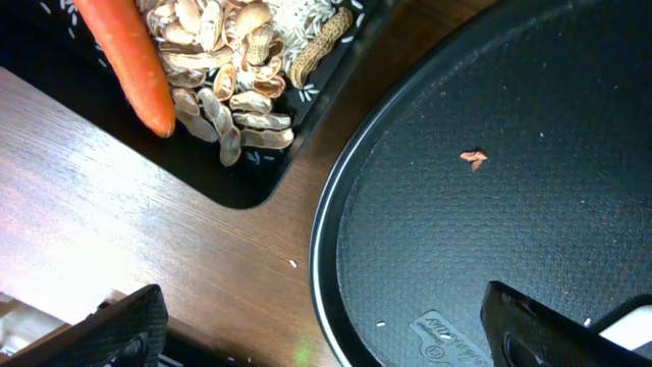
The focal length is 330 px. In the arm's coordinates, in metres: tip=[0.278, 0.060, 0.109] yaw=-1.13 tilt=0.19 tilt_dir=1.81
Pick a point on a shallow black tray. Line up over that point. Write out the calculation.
Shallow black tray: at (51, 59)
Going straight down, the gripper lands at: (363, 164)
Gap right in the picture ≈ -0.182 m
Gap up in the picture ≈ 0.057 m
Picture right, in the arm's axes = (cos(yaw), sin(yaw)) = (cos(-1.13), sin(-1.13)) = (0.427, -0.904)
Picture up, in the arm's axes = (-sin(yaw), cos(yaw)) = (0.904, 0.427)
Move = gap right × picture right + gap up × picture up = -0.182 × (0.427, -0.904) + 0.057 × (0.904, 0.427) = (-0.026, 0.189) m
Target = tip + move = (0.278, 0.060) + (-0.026, 0.189) = (0.252, 0.249) m
Length of the move = √((-0.026)² + 0.189²) = 0.191 m
Lined up already (within 0.02 m)? 0.191 ≥ 0.02, so no
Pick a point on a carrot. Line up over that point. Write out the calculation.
Carrot: at (112, 16)
Going straight down, the gripper lands at: (363, 164)
Gap right in the picture ≈ -0.128 m
Gap up in the picture ≈ 0.079 m
Picture right, in the arm's axes = (cos(yaw), sin(yaw)) = (cos(-1.13), sin(-1.13)) = (0.427, -0.904)
Picture up, in the arm's axes = (-sin(yaw), cos(yaw)) = (0.904, 0.427)
Move = gap right × picture right + gap up × picture up = -0.128 × (0.427, -0.904) + 0.079 × (0.904, 0.427) = (0.017, 0.149) m
Target = tip + move = (0.278, 0.060) + (0.017, 0.149) = (0.295, 0.209) m
Length of the move = √(0.017² + 0.149²) = 0.150 m
Lined up already (within 0.02 m)? 0.150 ≥ 0.02, so no
